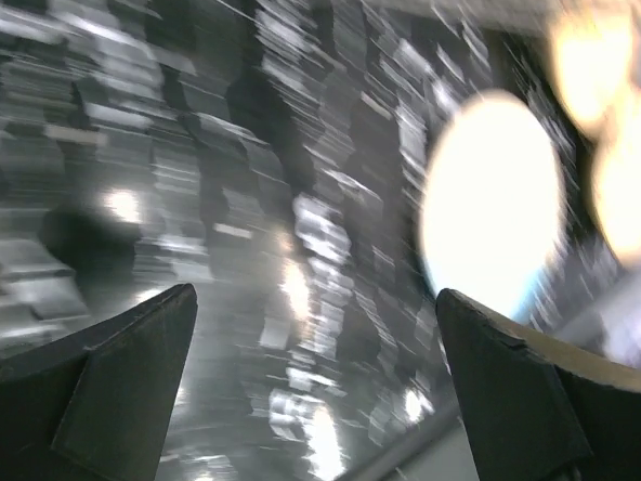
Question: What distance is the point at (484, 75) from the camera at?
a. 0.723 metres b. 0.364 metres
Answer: b

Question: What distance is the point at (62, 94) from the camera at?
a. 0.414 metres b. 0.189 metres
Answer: b

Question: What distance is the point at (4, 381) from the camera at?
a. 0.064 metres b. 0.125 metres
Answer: a

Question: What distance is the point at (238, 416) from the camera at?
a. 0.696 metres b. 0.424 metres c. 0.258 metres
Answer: c

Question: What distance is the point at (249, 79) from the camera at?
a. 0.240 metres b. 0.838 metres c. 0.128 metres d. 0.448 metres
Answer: a

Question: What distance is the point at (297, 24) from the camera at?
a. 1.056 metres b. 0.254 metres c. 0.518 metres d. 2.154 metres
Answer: b

